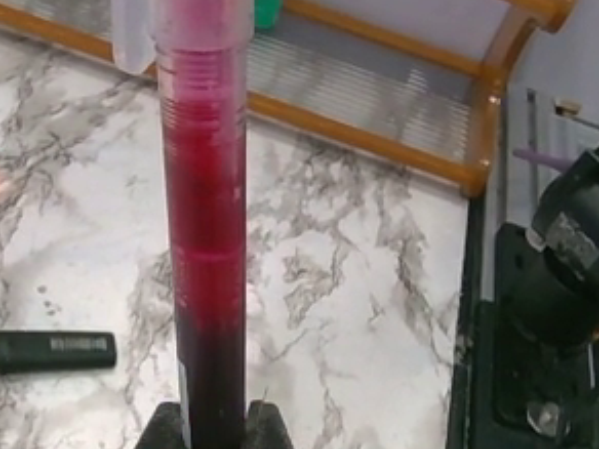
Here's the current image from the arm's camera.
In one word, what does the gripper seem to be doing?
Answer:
Holding
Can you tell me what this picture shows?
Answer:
A dark gripper holds a translucent red-pink pen or tube upright above a marble-patterned surface, with an orange-brown framed rack behind it and black items at the sides.
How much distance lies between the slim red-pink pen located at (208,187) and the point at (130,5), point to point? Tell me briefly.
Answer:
roughly 22 mm
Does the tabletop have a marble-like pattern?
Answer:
Yes, it does.
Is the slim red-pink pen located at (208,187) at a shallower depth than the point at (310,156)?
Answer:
yes
